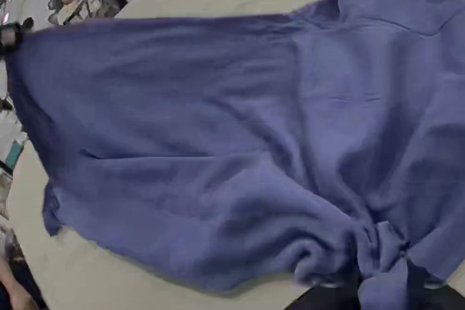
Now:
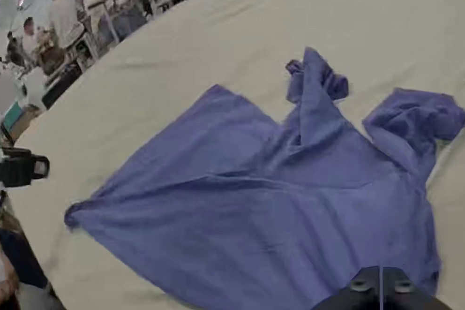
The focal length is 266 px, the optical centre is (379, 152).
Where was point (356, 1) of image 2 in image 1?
out of view
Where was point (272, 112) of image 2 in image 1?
[260, 11]
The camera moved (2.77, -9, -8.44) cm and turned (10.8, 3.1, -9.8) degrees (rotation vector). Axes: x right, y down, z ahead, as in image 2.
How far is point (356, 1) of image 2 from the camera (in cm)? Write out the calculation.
Match in image 1: out of view, so can't triangulate
Depth by eye ≈ 81.9 cm
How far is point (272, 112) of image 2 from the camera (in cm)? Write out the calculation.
Match in image 1: (260, 11)
Lens distortion: too large to triangulate
Depth by eye ≈ 40.6 cm
